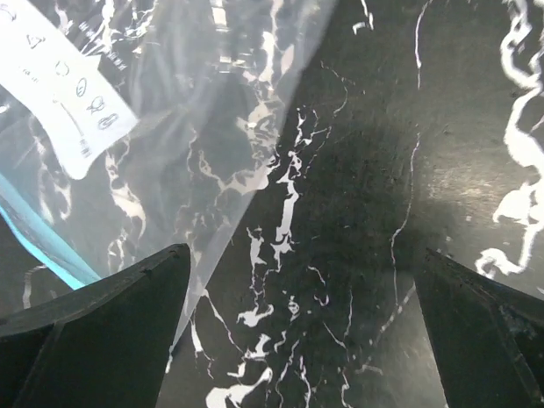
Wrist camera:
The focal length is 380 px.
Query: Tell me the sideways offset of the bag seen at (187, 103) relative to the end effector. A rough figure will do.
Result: left: 3 in
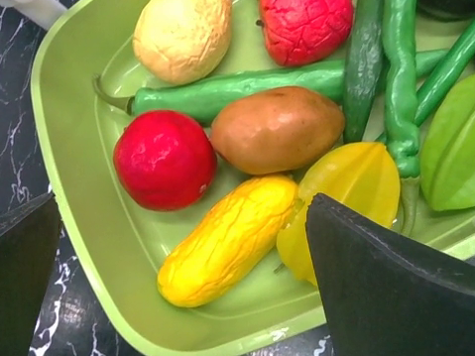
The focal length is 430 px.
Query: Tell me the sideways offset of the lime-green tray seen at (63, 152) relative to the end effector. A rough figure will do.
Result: left: 3 in
